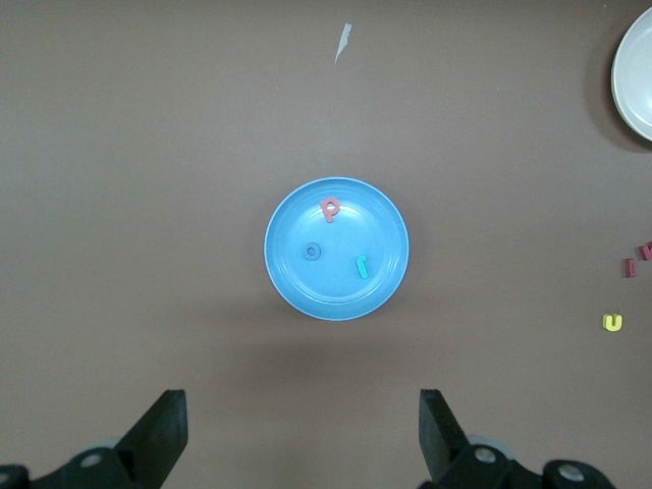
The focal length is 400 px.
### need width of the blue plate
Looks like 19.7 centimeters.

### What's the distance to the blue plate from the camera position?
It's about 55.1 centimeters away.

